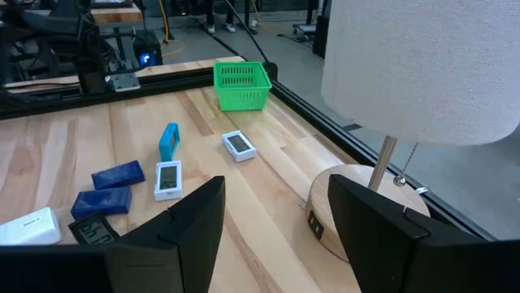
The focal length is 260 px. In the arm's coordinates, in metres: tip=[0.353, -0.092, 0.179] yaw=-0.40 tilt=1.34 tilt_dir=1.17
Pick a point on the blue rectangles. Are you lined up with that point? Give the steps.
Blue rectangles: pixel (118, 176)
Where the gripper would land if it went straight down: below the image
Gap right in the image ≈ -0.203 m
Gap up in the image ≈ 0.195 m
Image right, in the arm's axes = (cos(yaw), sin(yaw)) = (cos(-0.40), sin(-0.40)) = (0.921, -0.389)
Image up, in the arm's axes = (-sin(yaw), cos(yaw)) = (0.389, 0.921)
Move = gap right × image right + gap up × image up = -0.203 × (0.921, -0.389) + 0.195 × (0.389, 0.921) = (-0.111, 0.259) m
Target = tip + move = (0.353, -0.092) + (-0.111, 0.259) = (0.242, 0.167) m
Distance to move = √((-0.111)² + 0.259²) = 0.282 m
Lined up (within 0.02 m)? 0.282 ≥ 0.02, so no
